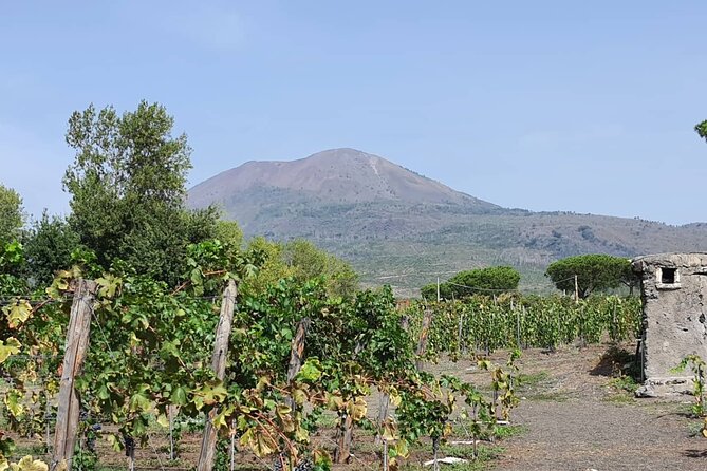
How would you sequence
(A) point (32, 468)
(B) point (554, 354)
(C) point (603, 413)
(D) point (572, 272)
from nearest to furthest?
(A) point (32, 468)
(C) point (603, 413)
(B) point (554, 354)
(D) point (572, 272)

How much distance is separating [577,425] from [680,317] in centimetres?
457

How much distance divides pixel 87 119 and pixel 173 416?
23981mm

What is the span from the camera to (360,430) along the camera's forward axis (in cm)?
1452

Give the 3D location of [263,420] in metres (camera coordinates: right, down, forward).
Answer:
(-0.58, 1.19, 4.80)

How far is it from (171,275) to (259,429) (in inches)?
1058

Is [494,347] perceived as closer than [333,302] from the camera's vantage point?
No

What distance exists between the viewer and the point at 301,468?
758 centimetres

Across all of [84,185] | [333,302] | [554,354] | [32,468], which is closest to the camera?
[32,468]

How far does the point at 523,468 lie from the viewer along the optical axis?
10359 mm

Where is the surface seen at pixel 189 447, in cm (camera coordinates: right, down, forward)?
(-265, 343, 1210)

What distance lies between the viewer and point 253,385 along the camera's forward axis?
714 centimetres

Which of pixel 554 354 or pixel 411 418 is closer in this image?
pixel 411 418

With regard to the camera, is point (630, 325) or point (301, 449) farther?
point (630, 325)

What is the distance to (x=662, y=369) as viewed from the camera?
56.7 feet

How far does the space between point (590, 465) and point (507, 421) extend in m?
4.11

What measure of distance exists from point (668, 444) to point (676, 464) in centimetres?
171

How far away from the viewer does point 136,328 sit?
17.9 feet

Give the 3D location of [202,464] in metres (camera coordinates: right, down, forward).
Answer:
(-1.12, 1.69, 5.52)

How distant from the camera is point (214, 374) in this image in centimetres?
503

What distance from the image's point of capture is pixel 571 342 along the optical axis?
101 feet

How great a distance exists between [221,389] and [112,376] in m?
1.12

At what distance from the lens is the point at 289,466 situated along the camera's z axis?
521cm
